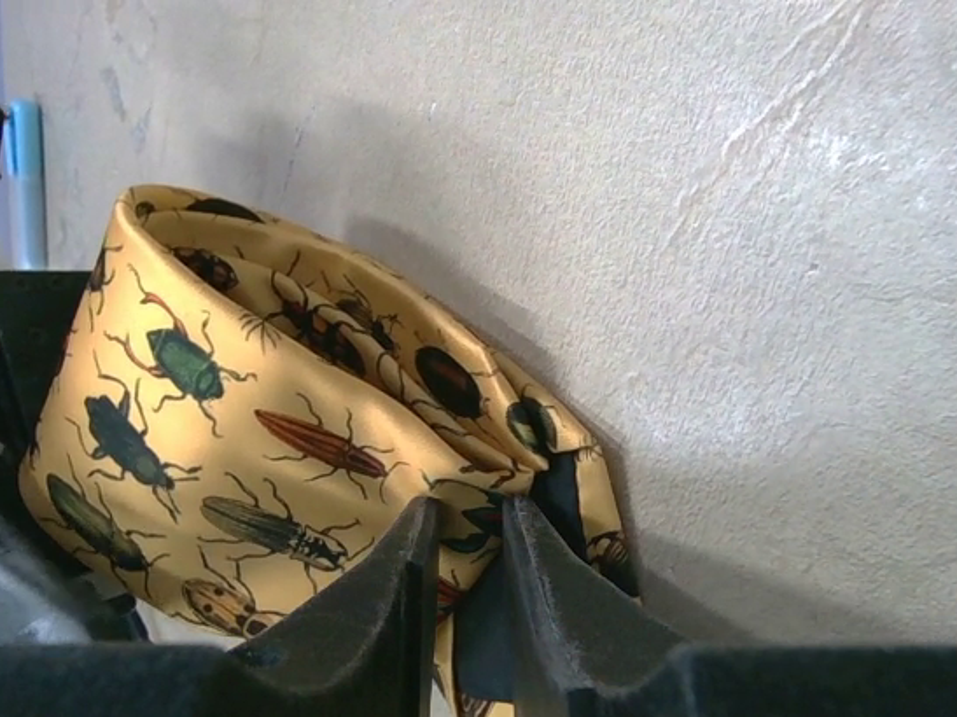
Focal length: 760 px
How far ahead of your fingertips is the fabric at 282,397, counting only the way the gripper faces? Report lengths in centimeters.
About 0.8 cm.

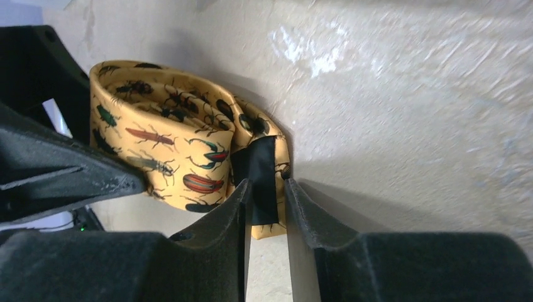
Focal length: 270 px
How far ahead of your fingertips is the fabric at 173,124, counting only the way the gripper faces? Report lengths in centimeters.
About 2.1 cm.

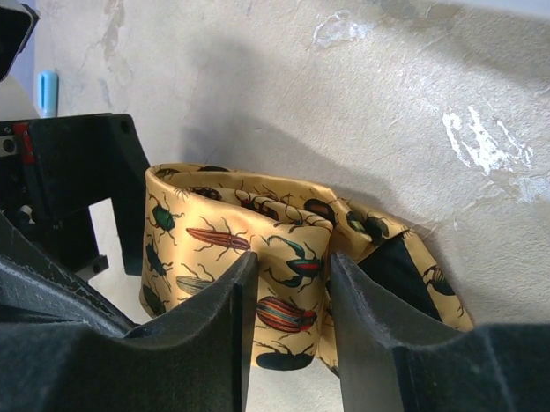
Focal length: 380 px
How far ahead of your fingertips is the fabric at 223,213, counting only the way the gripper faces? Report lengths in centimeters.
About 1.2 cm.

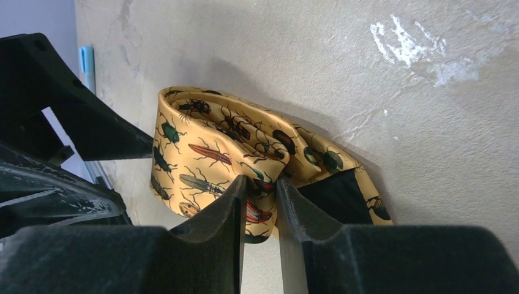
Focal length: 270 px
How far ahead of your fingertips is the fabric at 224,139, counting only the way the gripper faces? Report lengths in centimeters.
About 1.3 cm.

